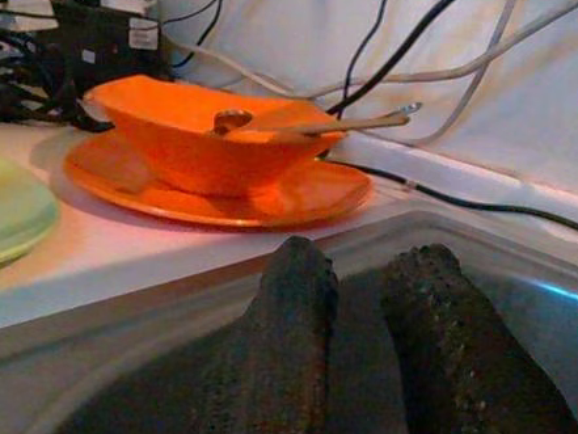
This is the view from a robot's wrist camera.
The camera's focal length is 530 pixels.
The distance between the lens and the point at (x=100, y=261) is 271 mm.
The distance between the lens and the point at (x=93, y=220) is 315 mm.
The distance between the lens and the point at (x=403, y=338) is 82 mm.
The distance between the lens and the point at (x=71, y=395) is 180 mm.
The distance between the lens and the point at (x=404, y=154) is 497 mm.
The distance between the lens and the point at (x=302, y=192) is 388 mm.
